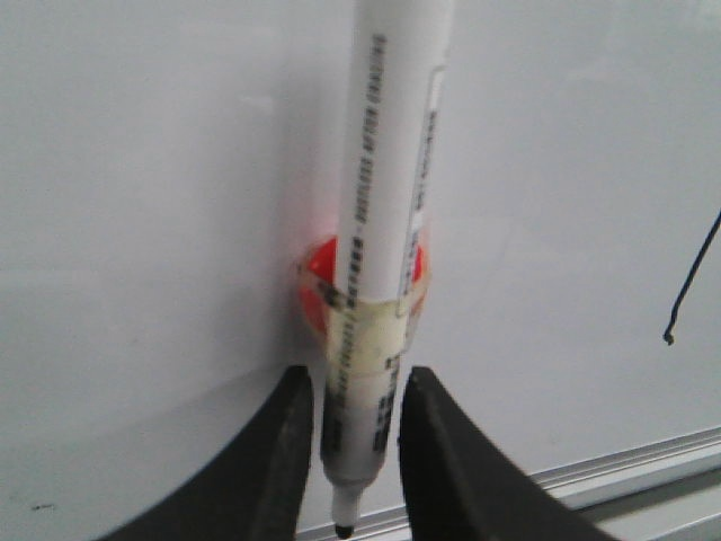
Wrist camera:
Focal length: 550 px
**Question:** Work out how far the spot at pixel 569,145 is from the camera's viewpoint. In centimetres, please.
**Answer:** approx. 13.7 centimetres

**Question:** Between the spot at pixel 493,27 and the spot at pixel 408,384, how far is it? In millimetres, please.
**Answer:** approx. 78 millimetres

